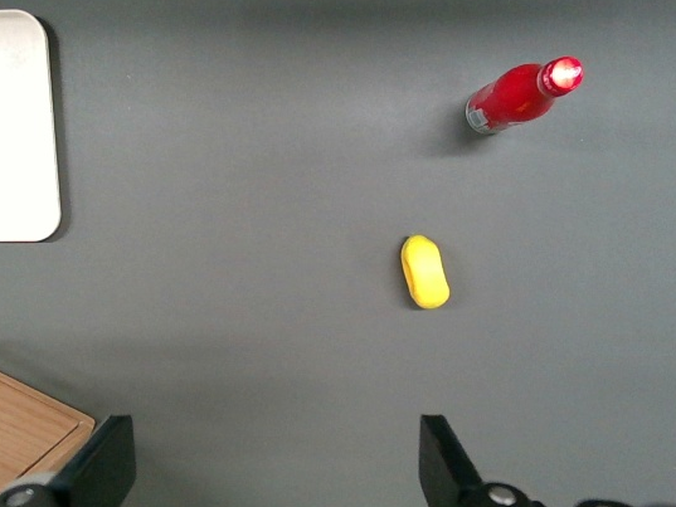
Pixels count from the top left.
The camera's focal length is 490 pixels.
Question: On which side of the gripper does the bottle appear in the picture, right or left? Answer in JSON.
Answer: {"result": "right"}

Question: Which sideways direction should the gripper take to line up with the red cap seen at (563, 74)? Answer in JSON.
Answer: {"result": "right"}

Question: To narrow the gap to the bottle, which vertical direction should the gripper move in the picture? Answer in JSON.
Answer: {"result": "up"}

